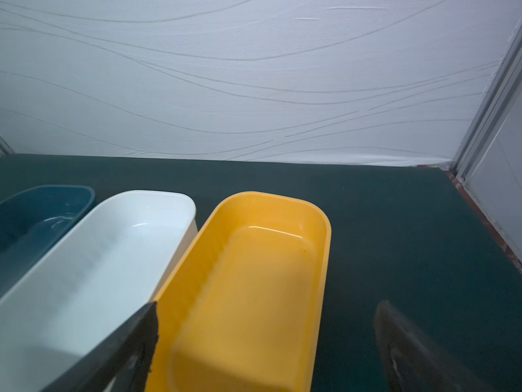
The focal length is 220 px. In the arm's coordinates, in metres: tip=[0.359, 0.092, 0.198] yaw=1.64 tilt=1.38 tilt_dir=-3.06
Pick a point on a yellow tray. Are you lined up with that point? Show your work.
Yellow tray: pixel (240, 297)
Spot straight below the gripper: below the picture
Error right in the picture ≈ -0.042 m
Error up in the picture ≈ 0.099 m
Picture right, in the arm's axes = (cos(yaw), sin(yaw)) = (cos(1.64), sin(1.64)) = (-0.069, 0.998)
Picture up, in the arm's axes = (-sin(yaw), cos(yaw)) = (-0.998, -0.069)
Move = error right · picture right + error up · picture up = -0.042 · (-0.069, 0.998) + 0.099 · (-0.998, -0.069) = (-0.096, -0.049) m
Goal = tip + move = (0.359, 0.092) + (-0.096, -0.049) = (0.263, 0.043) m
Distance to move = √((-0.096)² + (-0.049)²) = 0.108 m
Lined up (within 0.02 m)? 0.108 ≥ 0.02, so no
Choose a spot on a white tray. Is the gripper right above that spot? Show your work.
White tray: pixel (102, 271)
Spot straight below the gripper: below the picture
Error right in the picture ≈ -0.247 m
Error up in the picture ≈ 0.141 m
Picture right, in the arm's axes = (cos(yaw), sin(yaw)) = (cos(1.64), sin(1.64)) = (-0.069, 0.998)
Picture up, in the arm's axes = (-sin(yaw), cos(yaw)) = (-0.998, -0.069)
Move = error right · picture right + error up · picture up = -0.247 · (-0.069, 0.998) + 0.141 · (-0.998, -0.069) = (-0.124, -0.256) m
Goal = tip + move = (0.359, 0.092) + (-0.124, -0.256) = (0.235, -0.164) m
Distance to move = √((-0.124)² + (-0.256)²) = 0.284 m
Lined up (within 0.02 m)? 0.284 ≥ 0.02, so no
